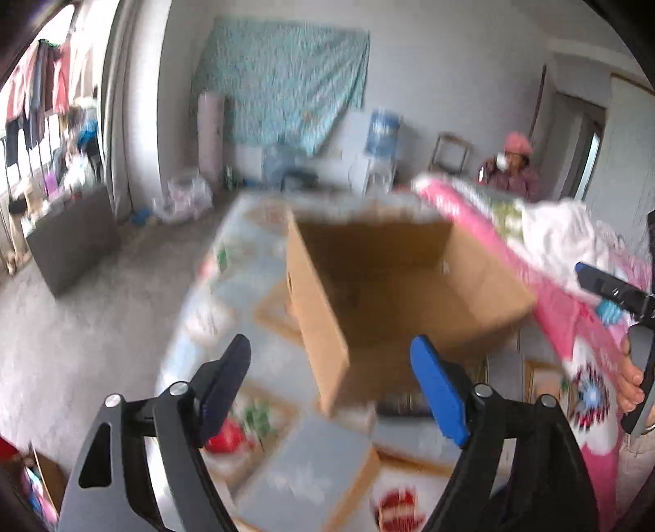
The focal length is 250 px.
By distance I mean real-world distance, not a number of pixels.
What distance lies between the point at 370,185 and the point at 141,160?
170.1 cm

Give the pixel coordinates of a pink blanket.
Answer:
[572,318]

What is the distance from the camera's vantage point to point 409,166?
2005mm

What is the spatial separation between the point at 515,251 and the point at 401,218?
1.357ft

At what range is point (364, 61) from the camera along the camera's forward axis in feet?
4.561

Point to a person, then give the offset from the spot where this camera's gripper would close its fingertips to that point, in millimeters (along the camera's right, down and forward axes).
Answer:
(515, 164), offset (1201, -753, 1037)

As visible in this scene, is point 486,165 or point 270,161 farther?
point 270,161

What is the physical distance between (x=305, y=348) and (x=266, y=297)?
4.02 inches

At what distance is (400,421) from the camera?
0.238m

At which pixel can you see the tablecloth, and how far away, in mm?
(286, 483), 174 mm

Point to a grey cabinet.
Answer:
(69,237)

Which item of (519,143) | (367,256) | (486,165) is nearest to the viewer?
(367,256)

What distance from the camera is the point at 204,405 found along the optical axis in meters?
0.061

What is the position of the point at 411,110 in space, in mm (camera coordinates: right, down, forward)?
(691, -1376, 1681)

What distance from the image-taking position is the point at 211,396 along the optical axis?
6.6 centimetres

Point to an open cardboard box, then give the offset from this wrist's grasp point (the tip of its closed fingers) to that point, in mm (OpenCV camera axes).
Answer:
[409,295], offset (135, -4, 270)

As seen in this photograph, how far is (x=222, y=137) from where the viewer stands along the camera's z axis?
64.62 inches

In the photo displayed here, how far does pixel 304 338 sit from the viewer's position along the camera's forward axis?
298 millimetres

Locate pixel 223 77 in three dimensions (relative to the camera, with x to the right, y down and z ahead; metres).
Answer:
(-0.786, -1.493, 1.335)

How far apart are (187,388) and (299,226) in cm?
29.3

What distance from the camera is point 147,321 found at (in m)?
0.792

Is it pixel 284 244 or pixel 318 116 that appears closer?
pixel 284 244
